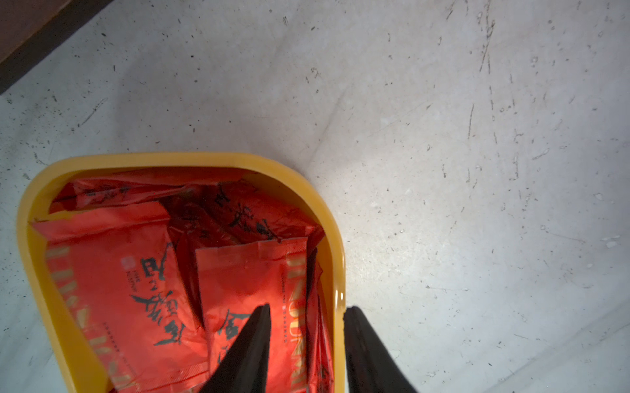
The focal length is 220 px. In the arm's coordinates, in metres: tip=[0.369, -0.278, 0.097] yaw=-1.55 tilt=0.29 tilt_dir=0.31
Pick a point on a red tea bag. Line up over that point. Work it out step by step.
Red tea bag: pixel (254, 216)
Where the gripper would land: (313, 283)
Error right in the picture ~ -0.036 m
Error up in the picture ~ 0.030 m
Picture right, in the arm's axes = (cos(yaw), sin(yaw)) = (cos(-1.55), sin(-1.55)) = (0.021, -1.000)
Picture up, in the arm's axes = (-sin(yaw), cos(yaw)) = (1.000, 0.021)
Move = error right * picture right + error up * picture up = -0.036 * (0.021, -1.000) + 0.030 * (1.000, 0.021) = (0.029, 0.037) m
Goal = tip + move = (0.369, -0.278) + (0.029, 0.037) = (0.398, -0.241) m
Distance to move = sqrt(0.029**2 + 0.037**2) = 0.047 m
Lined up to begin with (within 0.02 m)? 0.047 >= 0.02, so no
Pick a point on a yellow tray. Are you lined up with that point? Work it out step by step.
Yellow tray: pixel (84, 374)
Where the gripper would land: (313, 283)
Error right in the picture ~ -0.140 m
Error up in the picture ~ -0.060 m
Picture right, in the arm's axes = (cos(yaw), sin(yaw)) = (cos(-1.55), sin(-1.55)) = (0.021, -1.000)
Picture up, in the arm's axes = (-sin(yaw), cos(yaw)) = (1.000, 0.021)
Move = error right * picture right + error up * picture up = -0.140 * (0.021, -1.000) + (-0.060) * (1.000, 0.021) = (-0.063, 0.139) m
Goal = tip + move = (0.369, -0.278) + (-0.063, 0.139) = (0.306, -0.139) m
Distance to move = sqrt((-0.063)**2 + 0.139**2) = 0.153 m
Lined up (within 0.02 m)? 0.153 >= 0.02, so no
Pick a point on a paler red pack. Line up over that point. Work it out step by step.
Paler red pack: pixel (110, 254)
Where the gripper would land: (313, 283)
Error right in the picture ~ -0.091 m
Error up in the picture ~ 0.023 m
Picture right, in the arm's axes = (cos(yaw), sin(yaw)) = (cos(-1.55), sin(-1.55)) = (0.021, -1.000)
Picture up, in the arm's axes = (-sin(yaw), cos(yaw)) = (1.000, 0.021)
Move = error right * picture right + error up * picture up = -0.091 * (0.021, -1.000) + 0.023 * (1.000, 0.021) = (0.021, 0.091) m
Goal = tip + move = (0.369, -0.278) + (0.021, 0.091) = (0.390, -0.187) m
Distance to move = sqrt(0.021**2 + 0.091**2) = 0.093 m
Lined up to begin with (within 0.02 m)? 0.093 >= 0.02, so no
